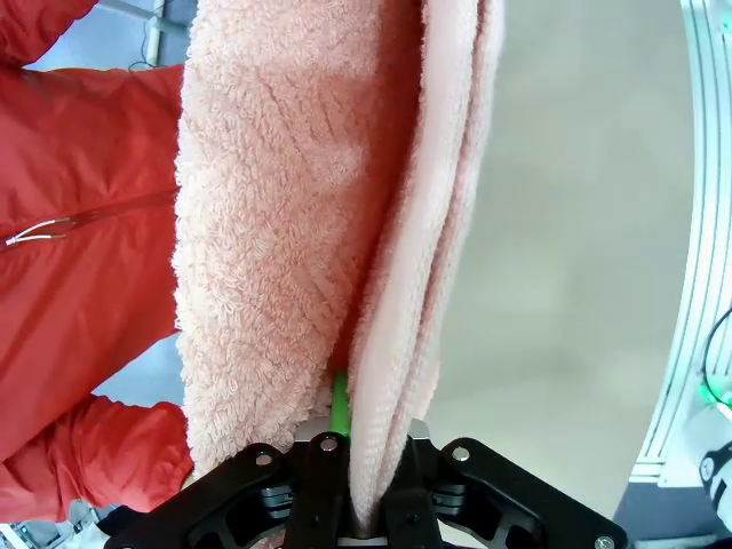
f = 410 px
From the camera's point of view, is point column 524, row 17 or point column 71, row 335 farther away?
Answer:
The more distant is point column 524, row 17.
Estimate the camera's range to point column 113, row 284.
Answer:
The depth is 0.387 metres.
Which has the larger depth value, point column 58, row 296 or point column 577, row 31?
Answer:
Point column 577, row 31, by depth.
From the camera, how far is point column 645, row 241?
Answer:
It's about 0.426 metres away.
Quick one: depth of point column 599, row 92?
Answer:
0.407 metres or so.
